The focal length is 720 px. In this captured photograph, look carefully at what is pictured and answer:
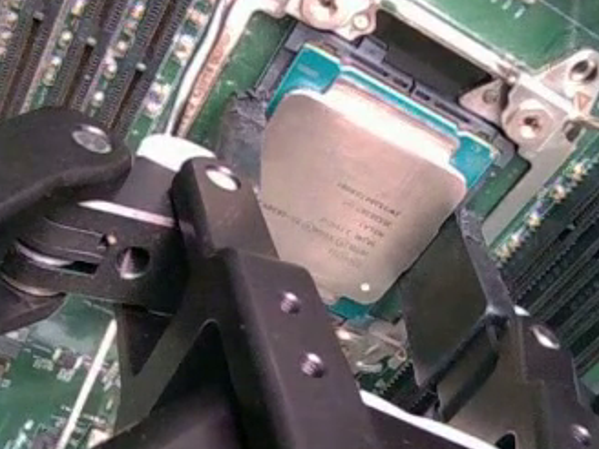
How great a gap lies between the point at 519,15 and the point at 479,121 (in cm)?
2.1

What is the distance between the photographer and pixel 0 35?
0.438 ft

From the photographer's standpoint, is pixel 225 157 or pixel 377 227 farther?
pixel 377 227

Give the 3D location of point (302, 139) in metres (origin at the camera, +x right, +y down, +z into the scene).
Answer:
(0.001, -0.017, 0.141)

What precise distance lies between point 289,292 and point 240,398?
0.050 feet

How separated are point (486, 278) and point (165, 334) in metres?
0.06

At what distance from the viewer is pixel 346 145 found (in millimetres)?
141

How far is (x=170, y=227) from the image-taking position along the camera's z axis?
0.348ft

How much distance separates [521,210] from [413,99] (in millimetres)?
38

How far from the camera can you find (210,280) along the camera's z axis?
90 millimetres

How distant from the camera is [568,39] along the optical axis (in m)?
0.14

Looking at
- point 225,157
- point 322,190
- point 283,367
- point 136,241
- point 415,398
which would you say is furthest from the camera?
point 415,398

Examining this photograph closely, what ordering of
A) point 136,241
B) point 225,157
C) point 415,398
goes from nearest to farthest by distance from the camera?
point 136,241 < point 225,157 < point 415,398

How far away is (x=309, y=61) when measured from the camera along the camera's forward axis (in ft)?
0.44

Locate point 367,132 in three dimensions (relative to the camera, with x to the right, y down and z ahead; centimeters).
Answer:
(1.3, -1.8, 14.0)

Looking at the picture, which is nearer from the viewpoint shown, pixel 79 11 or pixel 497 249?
pixel 79 11

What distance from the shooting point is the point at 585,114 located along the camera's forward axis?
137mm

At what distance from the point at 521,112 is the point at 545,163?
0.02 metres

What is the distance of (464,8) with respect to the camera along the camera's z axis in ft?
0.44

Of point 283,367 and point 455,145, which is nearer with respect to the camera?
point 283,367

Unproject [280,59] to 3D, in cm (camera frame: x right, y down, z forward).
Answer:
(-0.4, -3.2, 13.8)

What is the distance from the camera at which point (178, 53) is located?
138mm
